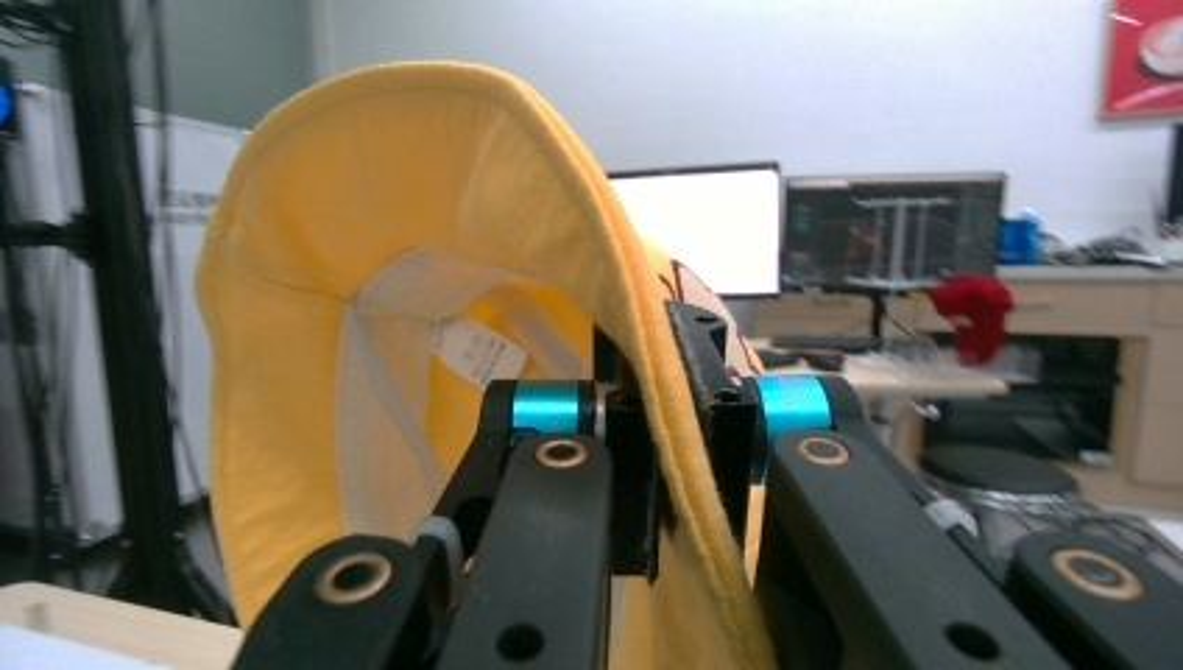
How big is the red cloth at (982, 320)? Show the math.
True size ~ 18.6 cm
Edges: (960, 274), (997, 349)
Size in the image = sqrt((997 - 960)**2 + (349 - 274)**2) = 84 px
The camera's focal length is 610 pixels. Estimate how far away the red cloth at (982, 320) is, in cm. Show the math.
Distance from the camera = focal length * true size / size in the image = 610 * 18.6 / 84 = 135.1 cm
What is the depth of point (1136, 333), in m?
2.06
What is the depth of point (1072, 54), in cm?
241.2
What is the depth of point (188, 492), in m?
1.36
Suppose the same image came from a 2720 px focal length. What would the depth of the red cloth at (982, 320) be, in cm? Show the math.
Distance from the camera = focal length * true size / size in the image = 2720 * 18.6 / 84 = 602.3 cm
